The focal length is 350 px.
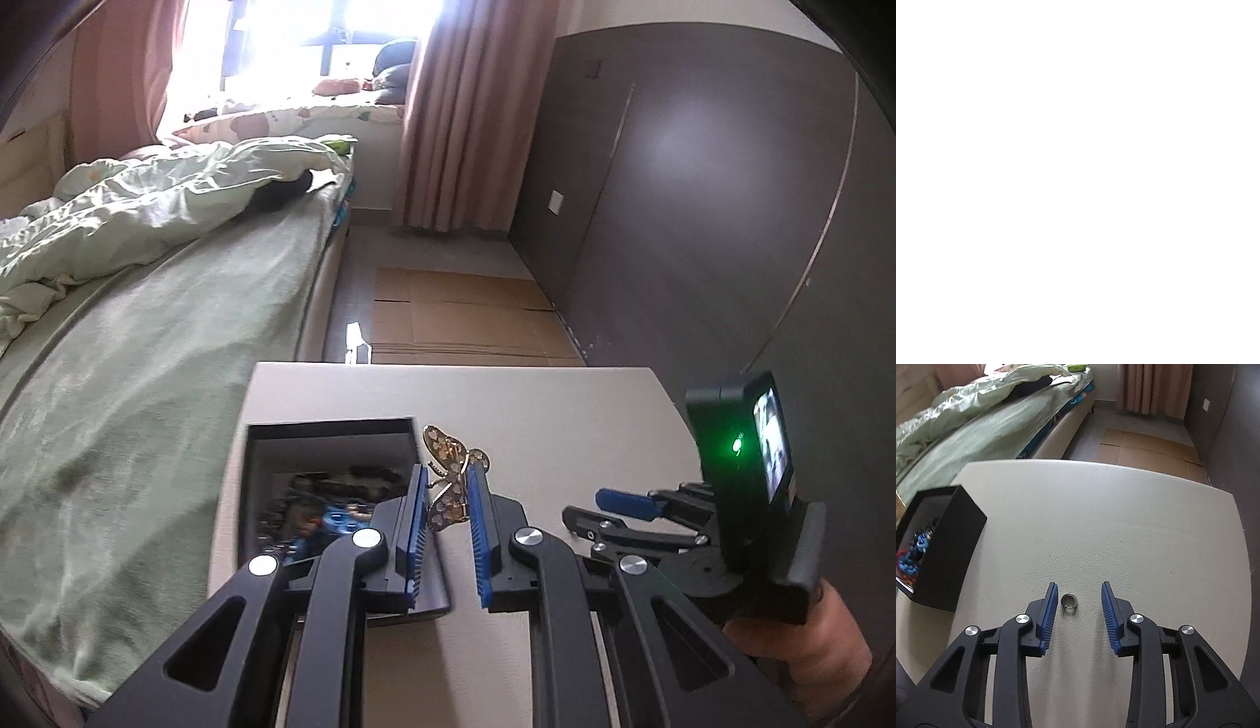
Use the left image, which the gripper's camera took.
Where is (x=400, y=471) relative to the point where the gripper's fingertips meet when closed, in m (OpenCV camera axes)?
(-0.031, 0.024, 0.093)

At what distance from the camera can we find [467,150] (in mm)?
1291

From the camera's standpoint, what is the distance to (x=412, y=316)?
1.136 metres

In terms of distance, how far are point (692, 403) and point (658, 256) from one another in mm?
840

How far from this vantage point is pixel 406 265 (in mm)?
1371

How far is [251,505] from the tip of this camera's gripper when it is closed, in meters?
0.120

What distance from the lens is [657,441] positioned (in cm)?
30.1

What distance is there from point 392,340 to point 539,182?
101.3cm

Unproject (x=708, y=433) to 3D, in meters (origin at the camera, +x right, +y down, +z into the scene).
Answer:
(0.104, 0.020, 0.107)

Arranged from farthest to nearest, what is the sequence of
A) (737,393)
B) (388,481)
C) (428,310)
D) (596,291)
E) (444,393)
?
1. (428,310)
2. (596,291)
3. (444,393)
4. (388,481)
5. (737,393)

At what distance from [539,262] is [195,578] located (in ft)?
5.033

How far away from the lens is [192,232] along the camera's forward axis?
1.450 ft

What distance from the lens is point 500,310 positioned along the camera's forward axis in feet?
4.091

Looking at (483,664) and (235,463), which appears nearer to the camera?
(483,664)

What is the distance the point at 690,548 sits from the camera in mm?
123

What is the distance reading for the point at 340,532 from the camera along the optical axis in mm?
163

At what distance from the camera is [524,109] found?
46.38 inches

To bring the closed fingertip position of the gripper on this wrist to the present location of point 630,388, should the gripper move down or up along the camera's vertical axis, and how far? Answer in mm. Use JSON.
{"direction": "up", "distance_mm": 29}

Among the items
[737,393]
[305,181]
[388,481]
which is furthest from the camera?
[305,181]

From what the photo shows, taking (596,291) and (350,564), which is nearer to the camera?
(350,564)

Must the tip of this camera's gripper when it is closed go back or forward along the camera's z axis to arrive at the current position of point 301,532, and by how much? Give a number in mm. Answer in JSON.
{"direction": "forward", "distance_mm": 41}

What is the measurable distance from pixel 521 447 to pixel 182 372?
325 millimetres

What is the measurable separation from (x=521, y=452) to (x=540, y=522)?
0.063m

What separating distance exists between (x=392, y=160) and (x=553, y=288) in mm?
980

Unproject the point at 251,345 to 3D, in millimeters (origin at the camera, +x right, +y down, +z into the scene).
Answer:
(-206, -40, 317)

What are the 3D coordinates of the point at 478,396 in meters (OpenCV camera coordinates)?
(0.028, 0.011, 0.311)

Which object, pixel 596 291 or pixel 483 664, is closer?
pixel 483 664
